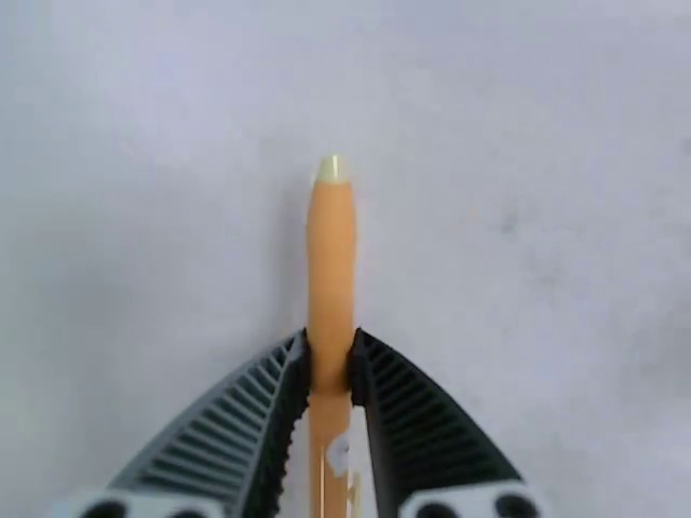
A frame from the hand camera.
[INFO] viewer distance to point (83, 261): 13.8 cm
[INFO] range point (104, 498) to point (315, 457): 7.5 cm
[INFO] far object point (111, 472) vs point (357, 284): point (111, 472)
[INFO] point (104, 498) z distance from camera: 7.3 cm
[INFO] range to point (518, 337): 14.4 cm
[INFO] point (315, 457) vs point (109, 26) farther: point (315, 457)
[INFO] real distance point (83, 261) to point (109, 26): 6.3 cm
